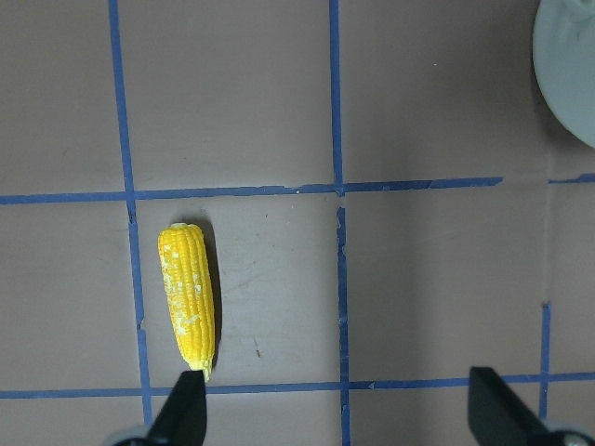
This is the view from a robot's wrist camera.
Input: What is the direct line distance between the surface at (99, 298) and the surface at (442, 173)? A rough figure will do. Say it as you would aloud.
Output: forty-two centimetres
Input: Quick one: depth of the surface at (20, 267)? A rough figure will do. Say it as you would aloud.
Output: fifty centimetres
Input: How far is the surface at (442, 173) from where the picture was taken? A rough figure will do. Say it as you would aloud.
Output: forty-nine centimetres
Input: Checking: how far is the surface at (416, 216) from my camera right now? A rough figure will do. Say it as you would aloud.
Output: forty-nine centimetres
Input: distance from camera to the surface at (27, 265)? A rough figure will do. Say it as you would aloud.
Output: fifty centimetres
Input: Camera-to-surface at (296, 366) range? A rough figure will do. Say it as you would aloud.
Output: fifty-two centimetres
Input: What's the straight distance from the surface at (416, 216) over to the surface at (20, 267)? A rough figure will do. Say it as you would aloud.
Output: forty-six centimetres
